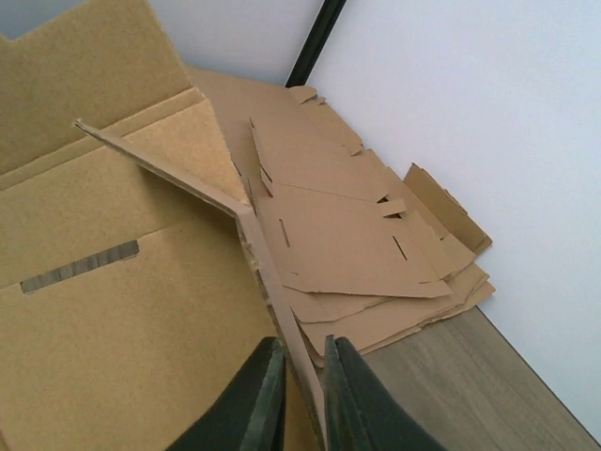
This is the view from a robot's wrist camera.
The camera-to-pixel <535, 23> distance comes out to 50cm.
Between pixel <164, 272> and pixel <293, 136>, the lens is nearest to pixel <164, 272>.
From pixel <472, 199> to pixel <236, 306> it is 56cm.
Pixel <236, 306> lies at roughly 12cm from the camera.
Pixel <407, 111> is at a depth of 66cm.
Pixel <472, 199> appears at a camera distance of 58cm.
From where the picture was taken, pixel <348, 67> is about 75cm away.
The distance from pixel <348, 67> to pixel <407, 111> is 18cm.
